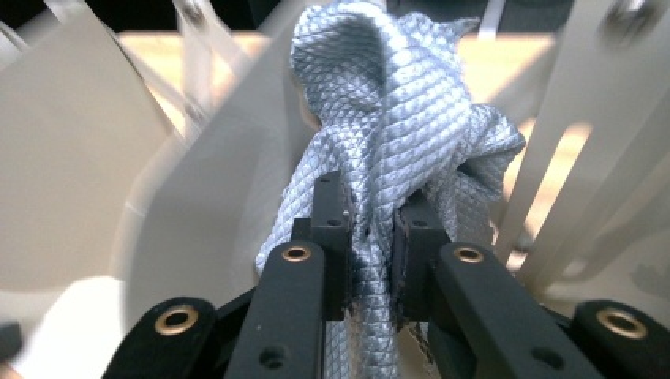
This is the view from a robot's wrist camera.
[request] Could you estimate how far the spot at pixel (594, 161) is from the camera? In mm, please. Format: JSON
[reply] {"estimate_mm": 109}
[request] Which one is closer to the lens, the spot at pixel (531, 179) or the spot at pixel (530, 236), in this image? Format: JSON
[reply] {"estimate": "spot at pixel (531, 179)"}
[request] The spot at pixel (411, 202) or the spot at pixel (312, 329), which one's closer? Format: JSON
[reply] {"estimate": "spot at pixel (312, 329)"}
